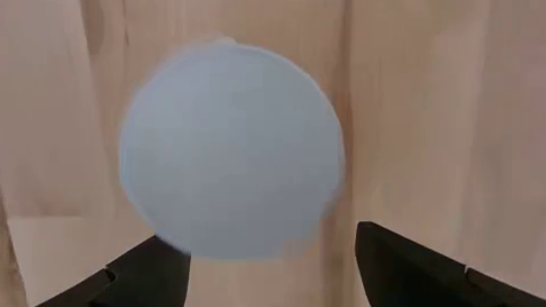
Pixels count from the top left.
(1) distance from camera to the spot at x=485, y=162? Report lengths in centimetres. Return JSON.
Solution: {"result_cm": 15}
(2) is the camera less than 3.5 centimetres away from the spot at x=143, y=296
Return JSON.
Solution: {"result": false}
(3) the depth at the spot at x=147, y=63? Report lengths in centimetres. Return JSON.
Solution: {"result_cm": 13}
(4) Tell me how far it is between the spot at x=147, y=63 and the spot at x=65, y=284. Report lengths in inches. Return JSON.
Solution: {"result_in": 4}
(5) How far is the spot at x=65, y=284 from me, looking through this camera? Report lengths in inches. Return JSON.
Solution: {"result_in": 6}
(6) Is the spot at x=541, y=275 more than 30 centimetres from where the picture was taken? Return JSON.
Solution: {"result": false}
